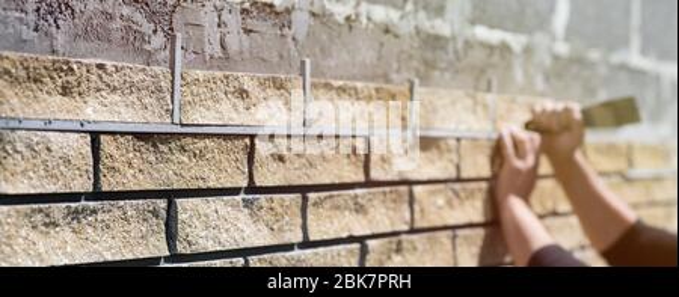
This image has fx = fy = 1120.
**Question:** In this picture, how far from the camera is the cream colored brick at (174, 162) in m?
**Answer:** 1.39

